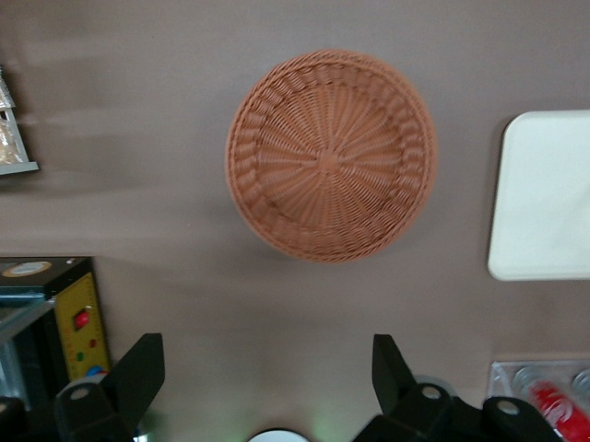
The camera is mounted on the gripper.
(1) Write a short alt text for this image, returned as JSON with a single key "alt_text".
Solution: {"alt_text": "Wrist camera view of a round woven basket on a grey surface, with a white rounded-corner item to the right and black gripper fingers at the bottom"}
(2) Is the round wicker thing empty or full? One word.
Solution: Empty
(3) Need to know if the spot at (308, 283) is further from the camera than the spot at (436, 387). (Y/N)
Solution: Y
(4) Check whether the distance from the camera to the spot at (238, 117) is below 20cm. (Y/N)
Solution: N
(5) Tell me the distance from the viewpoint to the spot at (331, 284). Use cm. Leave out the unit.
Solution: 60.9
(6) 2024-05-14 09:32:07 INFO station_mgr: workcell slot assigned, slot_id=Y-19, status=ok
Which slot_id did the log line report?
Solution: Y-19
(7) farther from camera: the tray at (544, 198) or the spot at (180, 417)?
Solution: spot at (180, 417)
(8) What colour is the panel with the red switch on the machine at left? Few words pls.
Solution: Yellow
